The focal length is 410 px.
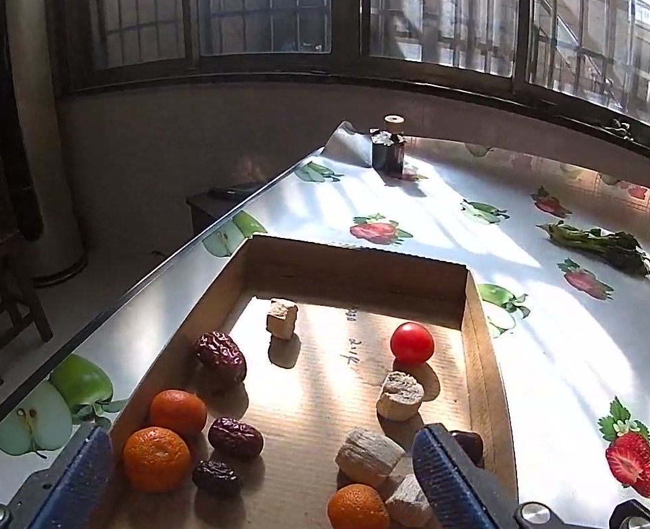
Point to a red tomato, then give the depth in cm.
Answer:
(411, 342), 27.8 cm

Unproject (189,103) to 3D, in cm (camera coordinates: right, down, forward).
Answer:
(-51.1, -65.0, 148.4)

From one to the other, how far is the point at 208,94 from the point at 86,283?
39.69 inches

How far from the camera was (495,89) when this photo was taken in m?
1.272

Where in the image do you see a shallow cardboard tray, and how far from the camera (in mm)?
[491, 371], 249 mm

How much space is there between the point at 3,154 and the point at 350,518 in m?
1.871

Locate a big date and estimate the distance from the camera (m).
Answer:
(222, 355), 0.250 m

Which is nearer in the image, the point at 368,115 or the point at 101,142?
the point at 368,115

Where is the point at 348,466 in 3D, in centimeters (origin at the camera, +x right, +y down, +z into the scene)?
(1.5, 10.4, 19.6)

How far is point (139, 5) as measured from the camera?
153.8 cm

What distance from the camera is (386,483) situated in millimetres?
202

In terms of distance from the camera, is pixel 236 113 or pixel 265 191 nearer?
pixel 265 191

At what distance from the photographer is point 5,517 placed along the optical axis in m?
0.051

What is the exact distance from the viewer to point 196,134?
5.058ft

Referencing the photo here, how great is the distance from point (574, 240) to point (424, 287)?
0.993 ft

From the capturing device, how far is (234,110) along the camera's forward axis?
1459mm

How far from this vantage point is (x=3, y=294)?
1.268 meters

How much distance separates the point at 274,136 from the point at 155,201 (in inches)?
26.22

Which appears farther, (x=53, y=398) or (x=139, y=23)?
(x=139, y=23)

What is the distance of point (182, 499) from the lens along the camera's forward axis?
18.2 cm

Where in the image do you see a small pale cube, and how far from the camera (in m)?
[283, 318], 0.289 m
